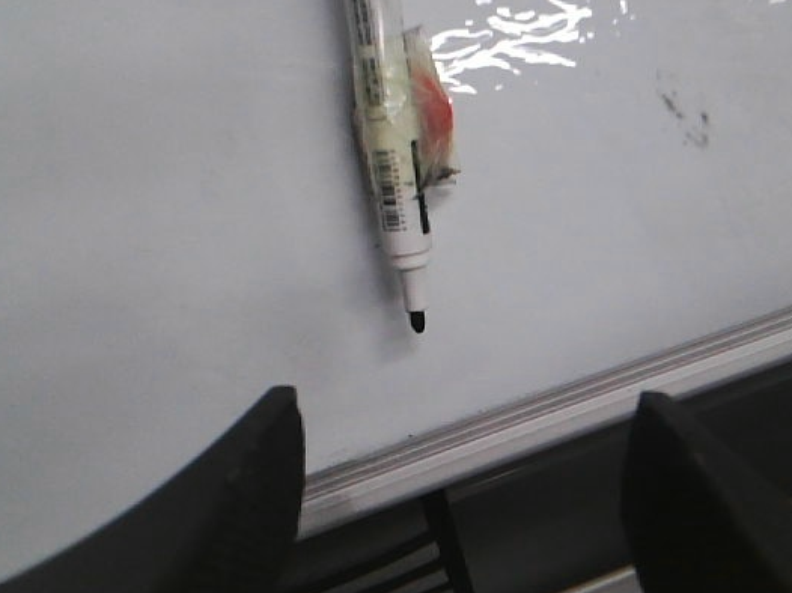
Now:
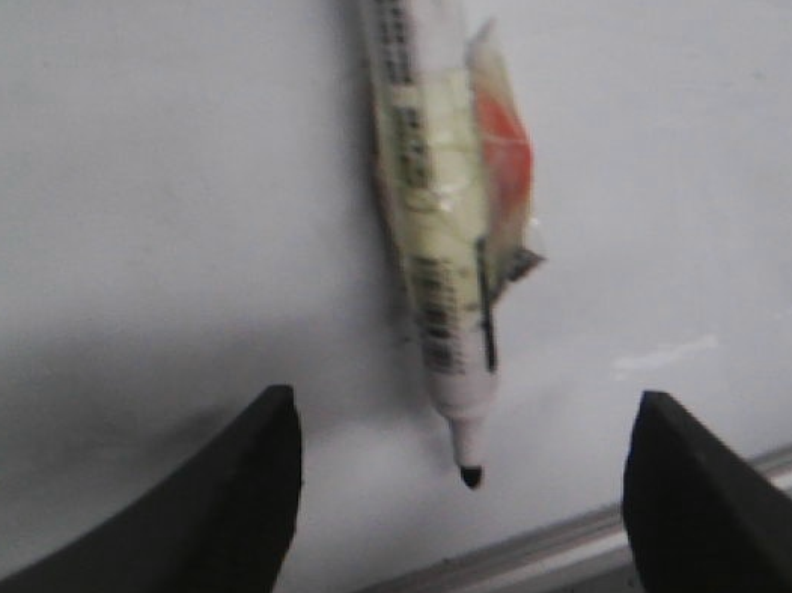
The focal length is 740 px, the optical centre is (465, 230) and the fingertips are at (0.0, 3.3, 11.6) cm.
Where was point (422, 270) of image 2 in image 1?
[378, 159]
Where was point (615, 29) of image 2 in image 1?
[499, 40]
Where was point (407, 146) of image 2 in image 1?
[369, 81]
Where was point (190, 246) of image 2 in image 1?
[241, 172]
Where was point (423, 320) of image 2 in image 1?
[381, 196]
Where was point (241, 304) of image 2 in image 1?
[271, 214]
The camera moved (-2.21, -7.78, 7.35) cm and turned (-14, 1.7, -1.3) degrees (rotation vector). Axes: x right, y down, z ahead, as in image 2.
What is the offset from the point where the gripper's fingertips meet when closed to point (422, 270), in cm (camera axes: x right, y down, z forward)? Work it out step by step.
In image 1: (378, 159)
Lens distortion: small
With the camera's turn undone = (378, 159) rotated by (14, -1.7, 1.3) degrees = (354, -35)
Disparity in y = -35 - 270 = -305 px
Pixels from centre = -35 - 230 = -265 px
Depth = (focal length * move down - pixels from centre * move ahead) / disparity = (740 * (-7.78) - (-265) * 7.35) / (-305) = (-5757.2 - (-1947.75)) / (-305) = -3809.45 / (-305) = 12.5 cm
Right of the camera = (x - centre x) * depth / focal length = (422 - 465) * 12.5 / 740 = -0.7 cm
Down from the camera = (y - centre y) * depth / focal length = (270 - 230) * 12.5 / 740 = 0.7 cm
From the fingertips = (right, down, depth) - fingertips = (-0.7, 0.7, 12.5) - (0.0, 3.3, 11.6) = (-0.7, -2.6, 0.9) cm
Is that point where the fingertips would close? no
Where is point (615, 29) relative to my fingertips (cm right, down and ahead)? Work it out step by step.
In image 1: (499, 40)
Lens distortion: small
With the camera's turn undone = (499, 40) rotated by (14, -1.7, 1.3) degrees = (486, -169)
Disparity in y = -169 - 29 = -198 px
Pixels from centre = -169 - 230 = -399 px
Depth = (focal length * move down - pixels from centre * move ahead) / disparity = (740 * (-7.78) - (-399) * 7.35) / (-198) = (-5757.2 - (-2932.65)) / (-198) = -2824.55 / (-198) = 14.3 cm
Right of the camera = (x - centre x) * depth / focal length = (615 - 465) * 14.3 / 740 = 2.9 cm
Down from the camera = (y - centre y) * depth / focal length = (29 - 230) * 14.3 / 740 = -3.9 cm
From the fingertips = (right, down, depth) - fingertips = (2.9, -3.9, 14.3) - (0.0, 3.3, 11.6) = (2.9, -7.2, 2.7) cm
Is that point where the fingertips would close? no
